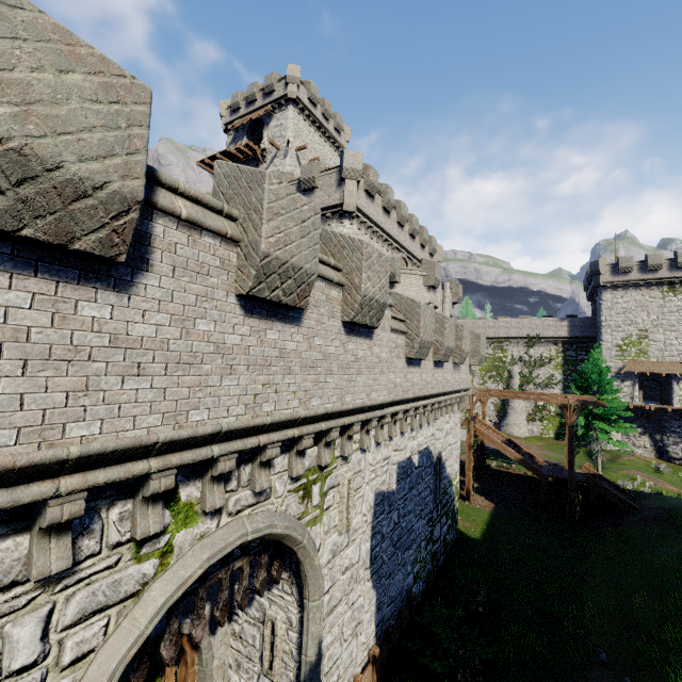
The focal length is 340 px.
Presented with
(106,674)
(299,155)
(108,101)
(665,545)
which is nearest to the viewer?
(108,101)

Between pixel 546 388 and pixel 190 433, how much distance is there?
5161cm

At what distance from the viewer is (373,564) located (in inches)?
403

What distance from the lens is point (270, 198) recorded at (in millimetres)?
4922

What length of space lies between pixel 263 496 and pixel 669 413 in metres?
49.5

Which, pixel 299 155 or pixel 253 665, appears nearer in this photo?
pixel 253 665

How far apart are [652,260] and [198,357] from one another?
51.4 m

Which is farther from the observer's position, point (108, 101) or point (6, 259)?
point (108, 101)

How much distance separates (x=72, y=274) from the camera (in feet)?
11.0

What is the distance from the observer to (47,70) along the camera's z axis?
9.04 ft

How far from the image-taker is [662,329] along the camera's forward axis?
38.5 metres

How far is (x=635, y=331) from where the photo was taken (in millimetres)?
39750

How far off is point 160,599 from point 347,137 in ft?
158

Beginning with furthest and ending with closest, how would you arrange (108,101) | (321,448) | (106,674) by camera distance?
(321,448) > (106,674) > (108,101)

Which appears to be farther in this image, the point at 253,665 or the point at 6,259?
the point at 253,665

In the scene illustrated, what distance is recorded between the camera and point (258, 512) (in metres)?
6.14

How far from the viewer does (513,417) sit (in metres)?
47.3

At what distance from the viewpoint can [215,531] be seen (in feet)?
17.5

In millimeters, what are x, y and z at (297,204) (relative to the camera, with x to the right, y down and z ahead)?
(-691, -2191, 5457)

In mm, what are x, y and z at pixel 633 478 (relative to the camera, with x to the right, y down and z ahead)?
(24729, 11666, 28828)

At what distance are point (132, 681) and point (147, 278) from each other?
5.77 m

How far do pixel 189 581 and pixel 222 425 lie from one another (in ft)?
7.18

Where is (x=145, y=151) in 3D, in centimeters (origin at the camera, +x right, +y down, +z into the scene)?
(-196, -189, 342)
